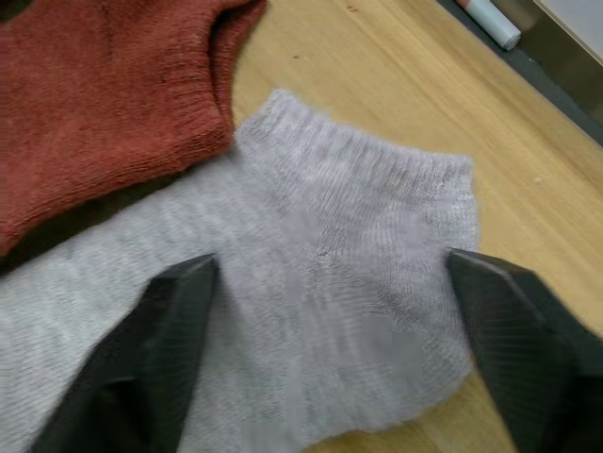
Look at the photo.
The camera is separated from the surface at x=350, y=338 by 10.2 centimetres.
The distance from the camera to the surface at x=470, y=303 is 8.9 centimetres.
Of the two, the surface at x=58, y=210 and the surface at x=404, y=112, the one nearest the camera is the surface at x=58, y=210.
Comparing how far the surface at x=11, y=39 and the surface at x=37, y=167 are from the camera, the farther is the surface at x=11, y=39.
